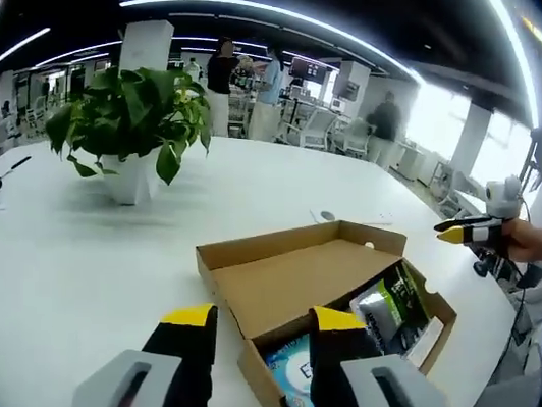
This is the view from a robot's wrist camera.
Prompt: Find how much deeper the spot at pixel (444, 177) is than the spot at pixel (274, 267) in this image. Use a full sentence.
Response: Relative to the camera, the spot at pixel (444, 177) is deeper than the spot at pixel (274, 267) by 3004 mm.

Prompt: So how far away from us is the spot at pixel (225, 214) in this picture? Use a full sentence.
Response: The spot at pixel (225, 214) is at a depth of 457 mm.

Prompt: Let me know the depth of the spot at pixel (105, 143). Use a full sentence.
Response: The distance between the camera and the spot at pixel (105, 143) comes out to 267 mm.

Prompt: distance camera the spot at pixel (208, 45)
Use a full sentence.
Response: Seen from the camera, the spot at pixel (208, 45) lies at a depth of 4572 mm.

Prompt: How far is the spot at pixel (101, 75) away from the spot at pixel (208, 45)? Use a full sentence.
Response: The distance of the spot at pixel (101, 75) from the spot at pixel (208, 45) is about 6164 mm.

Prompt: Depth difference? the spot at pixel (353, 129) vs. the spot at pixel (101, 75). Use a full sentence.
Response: In this image, the spot at pixel (353, 129) is behind the spot at pixel (101, 75) by roughly 2638 mm.

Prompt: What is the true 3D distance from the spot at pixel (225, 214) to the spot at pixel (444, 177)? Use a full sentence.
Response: The direct distance between the spot at pixel (225, 214) and the spot at pixel (444, 177) works out to 4682 mm.

